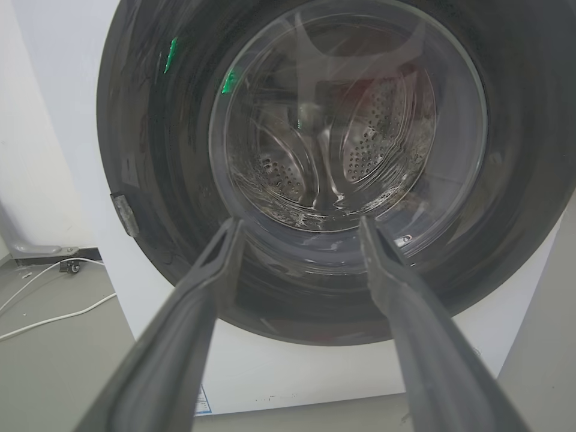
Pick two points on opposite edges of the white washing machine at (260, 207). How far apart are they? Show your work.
Real size ≈ 55.2 cm
Endpoints: (83, 207), (564, 207)
Size in pixels = 564 − 83 = 481 px
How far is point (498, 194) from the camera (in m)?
0.336
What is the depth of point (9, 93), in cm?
77.1
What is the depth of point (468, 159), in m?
0.348
